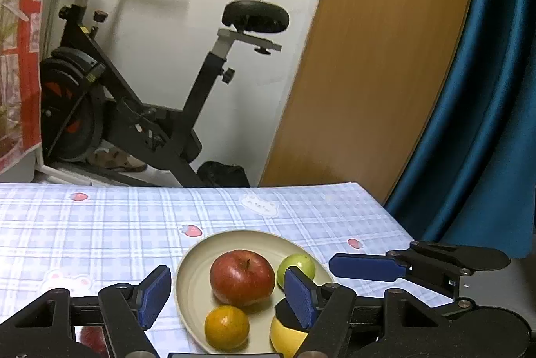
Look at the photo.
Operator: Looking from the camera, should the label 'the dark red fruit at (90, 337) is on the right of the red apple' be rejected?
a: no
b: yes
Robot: b
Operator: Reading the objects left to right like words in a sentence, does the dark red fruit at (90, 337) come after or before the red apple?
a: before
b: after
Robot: a
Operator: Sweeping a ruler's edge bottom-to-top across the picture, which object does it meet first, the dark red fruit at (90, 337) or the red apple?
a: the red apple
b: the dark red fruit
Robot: b
